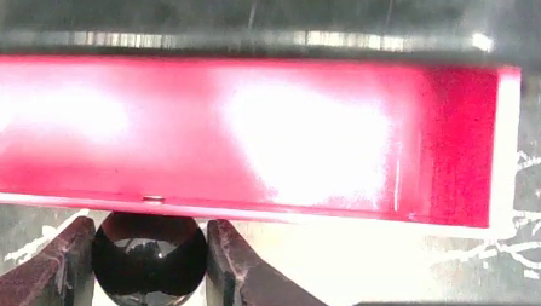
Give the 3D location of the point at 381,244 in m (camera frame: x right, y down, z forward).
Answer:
(0.058, 0.050, 0.295)

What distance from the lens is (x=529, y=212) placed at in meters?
0.302

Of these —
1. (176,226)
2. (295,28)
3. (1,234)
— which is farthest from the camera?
(1,234)

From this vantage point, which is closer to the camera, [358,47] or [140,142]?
[358,47]

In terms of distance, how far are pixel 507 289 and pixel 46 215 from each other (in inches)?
9.95

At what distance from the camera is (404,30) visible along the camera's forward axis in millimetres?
112

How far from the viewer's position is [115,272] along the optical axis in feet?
0.425

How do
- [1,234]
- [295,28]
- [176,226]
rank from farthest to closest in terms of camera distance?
[1,234], [176,226], [295,28]

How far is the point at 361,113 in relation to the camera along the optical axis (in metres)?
0.147

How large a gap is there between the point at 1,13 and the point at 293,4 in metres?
0.062

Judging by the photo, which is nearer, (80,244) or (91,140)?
(80,244)

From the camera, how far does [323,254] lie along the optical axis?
293 mm

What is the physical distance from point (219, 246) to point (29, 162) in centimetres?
6.9

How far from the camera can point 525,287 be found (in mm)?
300

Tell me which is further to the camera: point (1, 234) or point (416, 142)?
point (1, 234)

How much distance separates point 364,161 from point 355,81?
0.022 metres

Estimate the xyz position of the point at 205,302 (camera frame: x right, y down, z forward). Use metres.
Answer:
(-0.036, 0.083, 0.286)

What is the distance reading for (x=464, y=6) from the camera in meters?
0.114

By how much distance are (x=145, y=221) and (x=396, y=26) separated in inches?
2.96

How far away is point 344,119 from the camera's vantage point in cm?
14.7

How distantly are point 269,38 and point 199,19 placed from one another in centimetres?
1.5

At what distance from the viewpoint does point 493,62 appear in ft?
0.382

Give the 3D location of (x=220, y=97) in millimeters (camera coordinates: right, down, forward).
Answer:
(-14, -15, 145)
